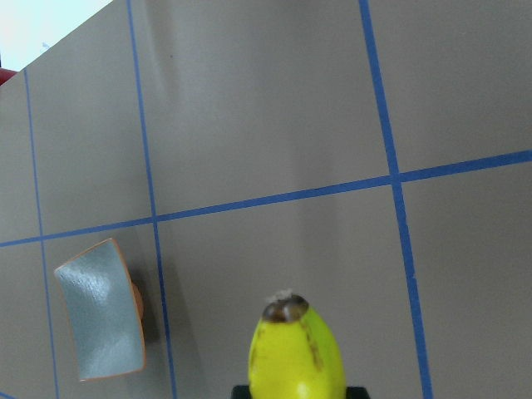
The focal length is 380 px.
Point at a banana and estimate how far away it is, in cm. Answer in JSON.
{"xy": [294, 362], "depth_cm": 13.5}
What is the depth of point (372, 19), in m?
0.413
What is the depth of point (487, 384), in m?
0.358
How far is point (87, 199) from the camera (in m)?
0.739
